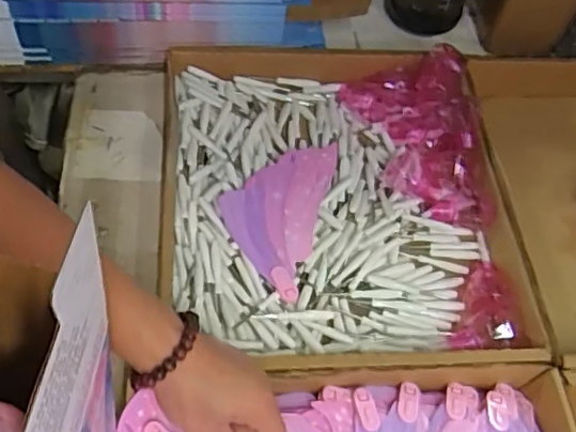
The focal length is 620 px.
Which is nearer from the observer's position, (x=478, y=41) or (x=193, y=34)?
(x=193, y=34)

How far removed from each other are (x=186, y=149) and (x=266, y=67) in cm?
15.0

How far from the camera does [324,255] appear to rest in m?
0.616

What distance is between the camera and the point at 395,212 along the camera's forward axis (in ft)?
2.134

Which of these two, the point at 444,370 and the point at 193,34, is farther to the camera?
the point at 193,34

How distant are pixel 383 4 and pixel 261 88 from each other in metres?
0.249

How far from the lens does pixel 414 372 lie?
1.754 feet

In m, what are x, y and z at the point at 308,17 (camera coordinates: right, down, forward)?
(0.024, -0.232, 0.726)

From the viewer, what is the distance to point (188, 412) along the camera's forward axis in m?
0.420

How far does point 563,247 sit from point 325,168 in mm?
265

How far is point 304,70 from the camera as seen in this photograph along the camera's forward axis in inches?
28.93

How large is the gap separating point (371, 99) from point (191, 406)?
0.449m

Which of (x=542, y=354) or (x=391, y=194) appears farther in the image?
(x=391, y=194)

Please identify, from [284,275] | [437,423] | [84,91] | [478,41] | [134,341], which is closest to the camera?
[134,341]

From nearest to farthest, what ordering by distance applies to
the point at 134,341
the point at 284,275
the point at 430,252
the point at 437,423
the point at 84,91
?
1. the point at 134,341
2. the point at 437,423
3. the point at 284,275
4. the point at 430,252
5. the point at 84,91

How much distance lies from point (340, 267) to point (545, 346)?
0.197m

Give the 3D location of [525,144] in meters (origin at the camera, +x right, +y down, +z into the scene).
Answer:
(0.281, -0.084, 0.744)

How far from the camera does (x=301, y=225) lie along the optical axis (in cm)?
62.0

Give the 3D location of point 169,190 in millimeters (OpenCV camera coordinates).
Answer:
(-120, -25, 622)

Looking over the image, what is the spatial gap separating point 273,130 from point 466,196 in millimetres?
226

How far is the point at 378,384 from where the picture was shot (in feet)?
1.797

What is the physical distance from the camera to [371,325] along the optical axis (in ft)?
1.947

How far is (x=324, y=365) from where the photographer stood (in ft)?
1.707
